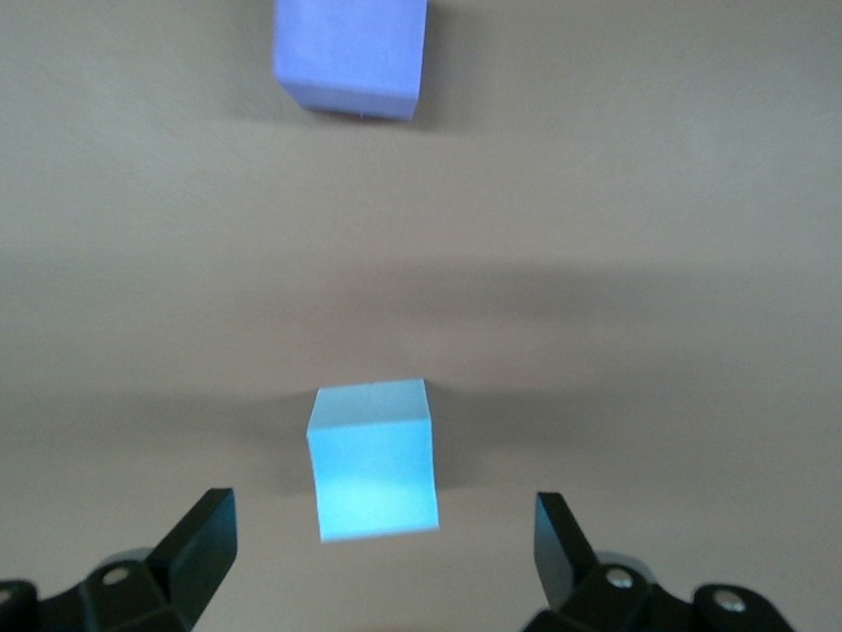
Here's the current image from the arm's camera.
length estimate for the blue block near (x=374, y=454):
8.2 centimeters
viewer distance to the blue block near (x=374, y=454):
24.6 centimeters
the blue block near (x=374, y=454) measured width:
5.8 centimeters
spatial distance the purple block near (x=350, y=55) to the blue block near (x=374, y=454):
17.8 centimeters
